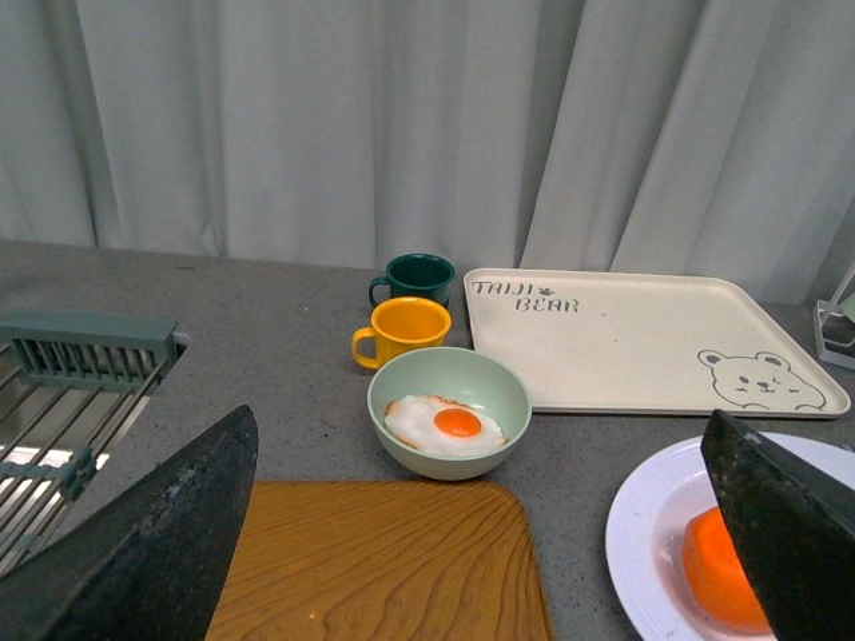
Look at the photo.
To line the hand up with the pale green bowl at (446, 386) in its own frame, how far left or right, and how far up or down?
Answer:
It's 9 mm right and 227 mm down in the gripper's frame.
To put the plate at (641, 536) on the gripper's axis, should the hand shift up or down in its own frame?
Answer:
In the gripper frame, pointing straight at the plate at (641, 536) requires the gripper to move down.
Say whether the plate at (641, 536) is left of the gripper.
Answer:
no
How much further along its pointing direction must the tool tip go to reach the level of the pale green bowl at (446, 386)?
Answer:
323 mm in the pointing direction.
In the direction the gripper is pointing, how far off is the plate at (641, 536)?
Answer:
Around 182 mm forward.
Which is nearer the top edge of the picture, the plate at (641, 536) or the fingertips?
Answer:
The fingertips are closer to the top edge than the plate at (641, 536).
